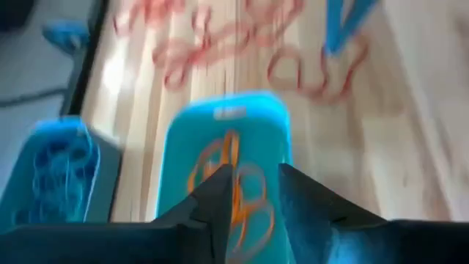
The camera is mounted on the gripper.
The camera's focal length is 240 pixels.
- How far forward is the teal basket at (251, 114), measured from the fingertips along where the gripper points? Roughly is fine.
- Roughly 4 inches ahead of the tips.
